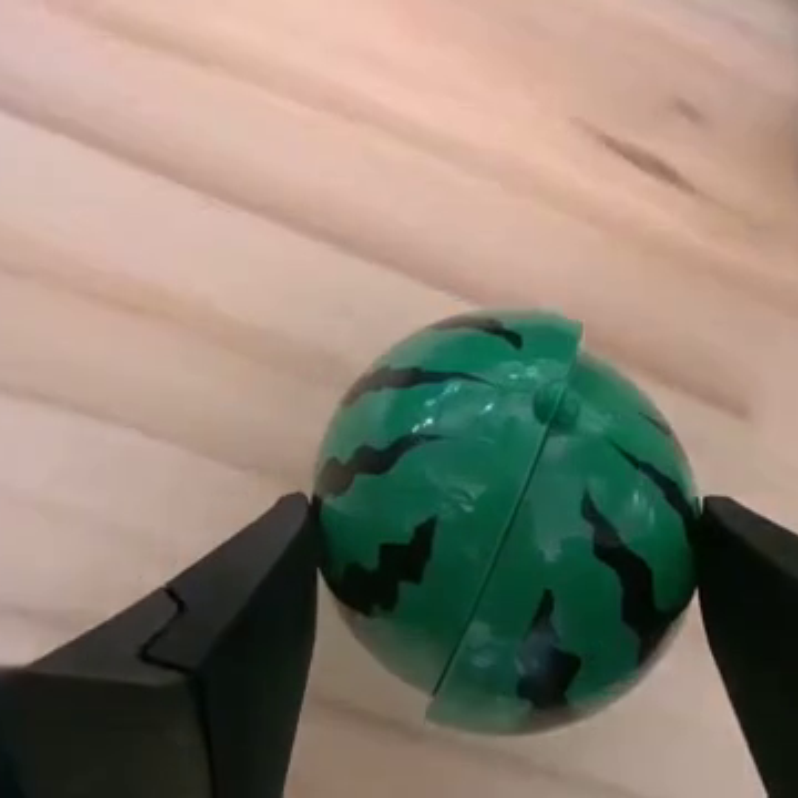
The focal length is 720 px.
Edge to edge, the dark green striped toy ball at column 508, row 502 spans 0.053 m.
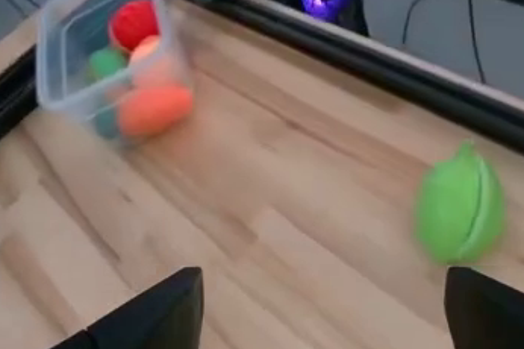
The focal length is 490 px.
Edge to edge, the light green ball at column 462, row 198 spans 0.057 m.
